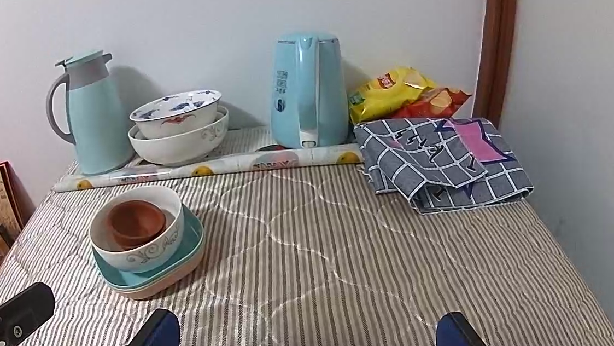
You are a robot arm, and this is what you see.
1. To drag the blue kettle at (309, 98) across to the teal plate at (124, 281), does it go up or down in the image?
Down.
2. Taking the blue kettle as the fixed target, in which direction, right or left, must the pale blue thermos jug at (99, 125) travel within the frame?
Right.
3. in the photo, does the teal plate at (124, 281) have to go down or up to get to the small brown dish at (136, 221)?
Up.
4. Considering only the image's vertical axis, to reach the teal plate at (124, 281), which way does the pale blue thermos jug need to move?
Down.
